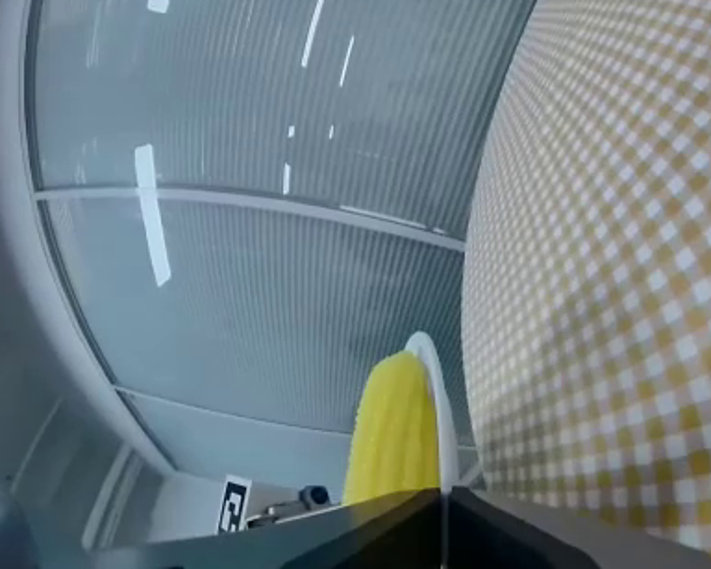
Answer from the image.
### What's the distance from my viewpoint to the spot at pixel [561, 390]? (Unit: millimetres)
148 millimetres

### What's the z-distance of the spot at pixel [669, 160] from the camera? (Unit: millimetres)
94 millimetres

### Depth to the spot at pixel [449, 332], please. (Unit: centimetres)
98.8 centimetres

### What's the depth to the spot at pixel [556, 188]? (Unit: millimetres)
218 millimetres

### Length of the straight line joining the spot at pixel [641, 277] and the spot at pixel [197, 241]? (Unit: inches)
44.1 inches

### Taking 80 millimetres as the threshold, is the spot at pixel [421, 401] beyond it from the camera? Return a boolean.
True

